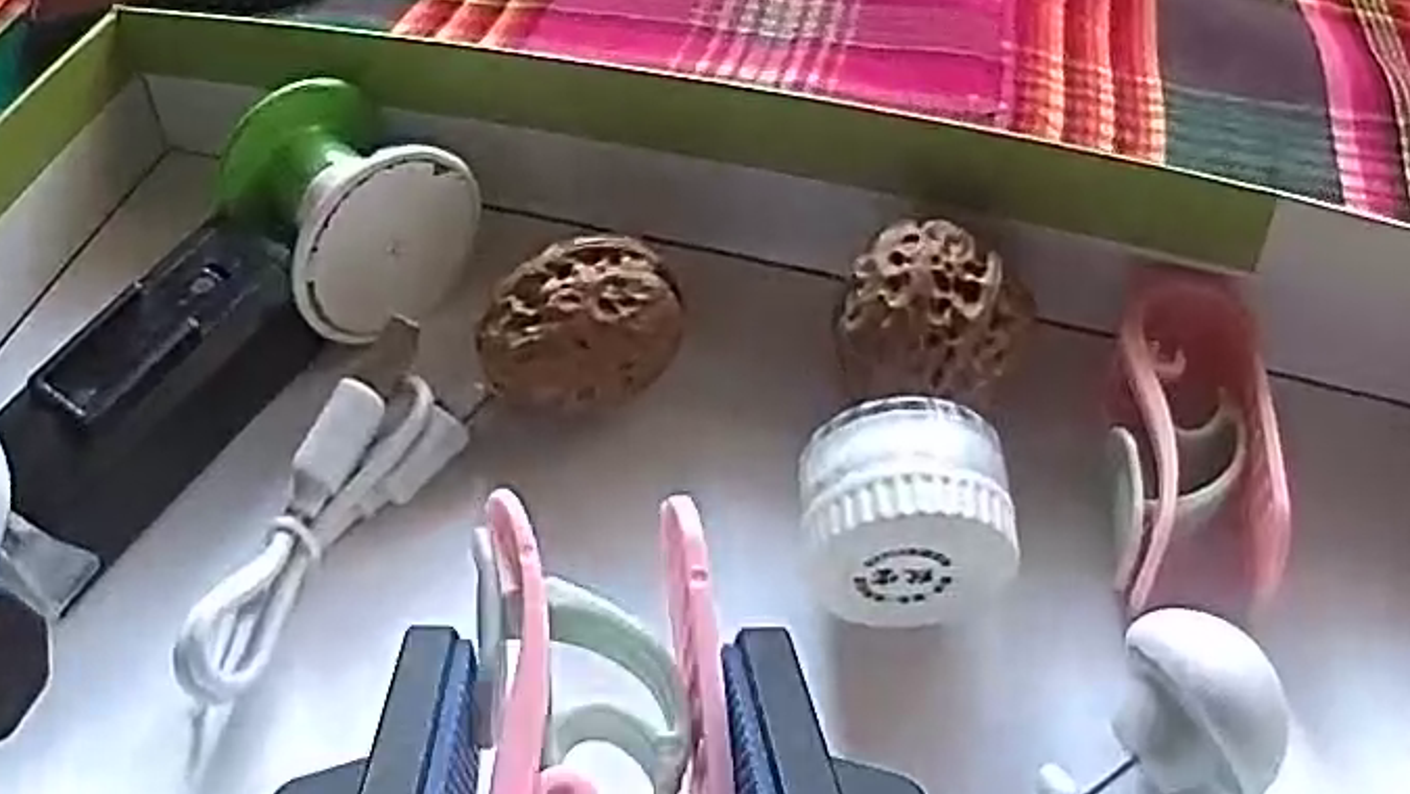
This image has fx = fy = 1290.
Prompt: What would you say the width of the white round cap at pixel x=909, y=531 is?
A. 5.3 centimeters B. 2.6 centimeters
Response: B

